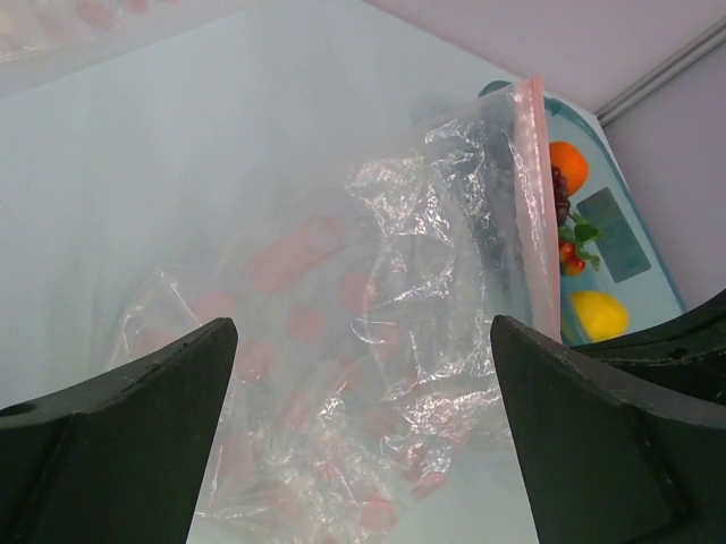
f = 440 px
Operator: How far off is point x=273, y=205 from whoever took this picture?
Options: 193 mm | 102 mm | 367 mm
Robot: 367 mm
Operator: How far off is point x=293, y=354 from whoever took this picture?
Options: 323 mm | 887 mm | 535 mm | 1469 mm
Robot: 323 mm
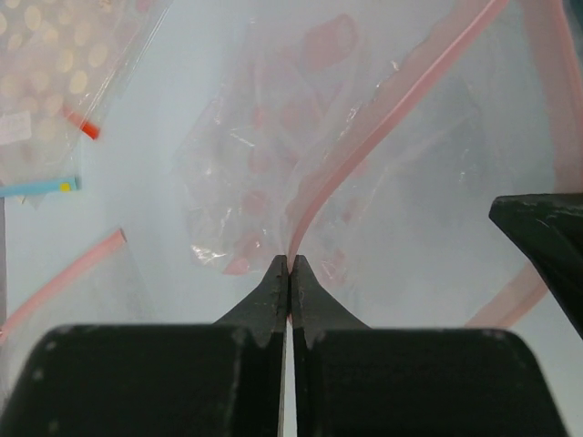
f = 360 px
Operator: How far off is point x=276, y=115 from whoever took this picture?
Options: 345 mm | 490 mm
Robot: 345 mm
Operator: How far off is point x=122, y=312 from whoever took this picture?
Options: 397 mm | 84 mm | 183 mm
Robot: 397 mm
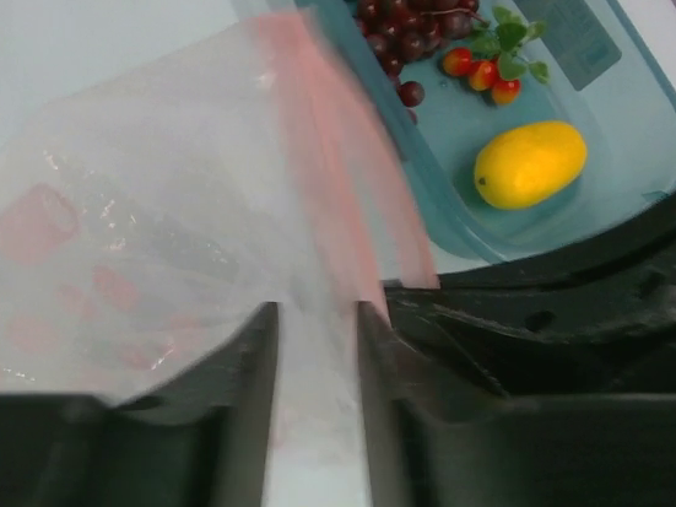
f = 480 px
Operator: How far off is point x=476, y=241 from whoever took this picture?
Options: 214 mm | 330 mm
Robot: 330 mm
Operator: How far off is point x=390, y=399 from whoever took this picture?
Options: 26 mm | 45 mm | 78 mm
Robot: 78 mm
